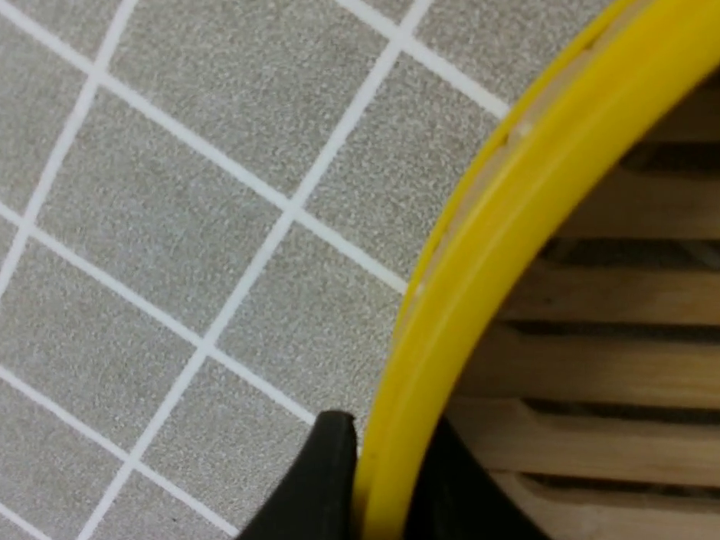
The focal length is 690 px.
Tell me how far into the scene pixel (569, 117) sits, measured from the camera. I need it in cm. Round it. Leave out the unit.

6

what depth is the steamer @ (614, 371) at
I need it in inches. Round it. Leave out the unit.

5

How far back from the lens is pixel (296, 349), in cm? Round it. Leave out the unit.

16

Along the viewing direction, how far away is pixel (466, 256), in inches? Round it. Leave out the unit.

3

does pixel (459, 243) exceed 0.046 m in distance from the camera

Yes.

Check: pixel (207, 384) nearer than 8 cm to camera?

No.

